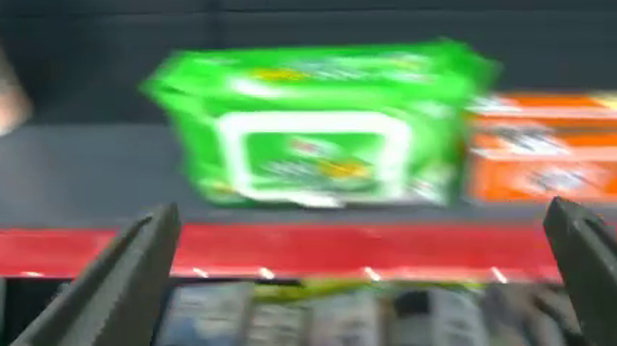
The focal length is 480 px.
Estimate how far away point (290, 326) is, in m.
0.789
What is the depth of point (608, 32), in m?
0.565
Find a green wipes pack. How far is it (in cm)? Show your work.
Position in the image: (319, 127)
Opposite edges: (319, 48), (326, 205)
Apparent size = sqrt((326 - 319)^2 + (205 - 48)^2) = 157 px
Real size: about 11.5 cm
Depth = focal length * real size / apparent size = 480 * 11.5 / 157 = 35.2 cm
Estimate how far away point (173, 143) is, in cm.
44.7
